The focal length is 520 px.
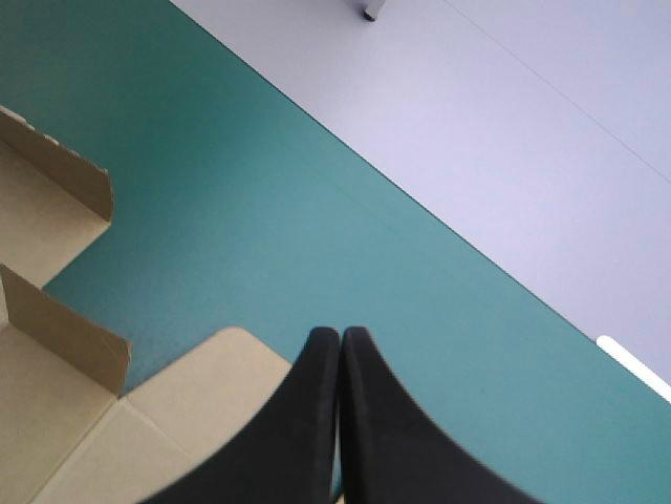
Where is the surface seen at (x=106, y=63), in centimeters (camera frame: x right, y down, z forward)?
(-21.3, -15.4, 48.9)

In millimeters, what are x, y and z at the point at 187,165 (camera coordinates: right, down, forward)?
(-135, -58, 478)

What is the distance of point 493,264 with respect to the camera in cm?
57.0

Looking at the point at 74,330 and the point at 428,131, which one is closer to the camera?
the point at 74,330

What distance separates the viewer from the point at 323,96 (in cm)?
139.1

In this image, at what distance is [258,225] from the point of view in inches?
18.95

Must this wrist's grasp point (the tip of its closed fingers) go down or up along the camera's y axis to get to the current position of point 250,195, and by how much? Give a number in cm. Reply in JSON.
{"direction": "up", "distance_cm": 6.2}

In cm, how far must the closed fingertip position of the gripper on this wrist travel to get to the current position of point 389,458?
5.3

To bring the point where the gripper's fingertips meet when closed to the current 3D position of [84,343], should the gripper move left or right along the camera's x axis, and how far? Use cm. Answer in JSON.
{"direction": "left", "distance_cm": 16.1}

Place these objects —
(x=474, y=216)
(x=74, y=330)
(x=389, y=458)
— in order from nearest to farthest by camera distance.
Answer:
(x=389, y=458), (x=74, y=330), (x=474, y=216)

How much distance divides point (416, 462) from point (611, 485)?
0.568 meters

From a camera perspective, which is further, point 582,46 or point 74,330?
point 582,46

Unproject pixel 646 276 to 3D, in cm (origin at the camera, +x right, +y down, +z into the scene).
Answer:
(87.8, 13.7, 147.1)

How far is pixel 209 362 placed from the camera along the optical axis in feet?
1.368

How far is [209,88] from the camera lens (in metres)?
0.519

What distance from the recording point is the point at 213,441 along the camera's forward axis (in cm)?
39.6

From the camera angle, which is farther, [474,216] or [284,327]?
[474,216]

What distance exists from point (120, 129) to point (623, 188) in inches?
61.35

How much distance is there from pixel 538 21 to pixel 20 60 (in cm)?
172.9

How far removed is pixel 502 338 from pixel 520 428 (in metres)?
0.086

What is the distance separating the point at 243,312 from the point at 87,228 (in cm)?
14.3

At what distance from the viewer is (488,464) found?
0.475 metres

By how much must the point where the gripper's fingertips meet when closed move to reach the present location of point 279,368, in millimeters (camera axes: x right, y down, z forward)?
(-48, 86, 315)

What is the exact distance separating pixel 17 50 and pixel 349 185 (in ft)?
1.067

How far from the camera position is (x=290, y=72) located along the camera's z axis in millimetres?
1384

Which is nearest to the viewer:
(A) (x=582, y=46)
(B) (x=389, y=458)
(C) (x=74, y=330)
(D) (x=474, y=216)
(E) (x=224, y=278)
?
(B) (x=389, y=458)

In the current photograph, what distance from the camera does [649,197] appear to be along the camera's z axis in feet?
5.314
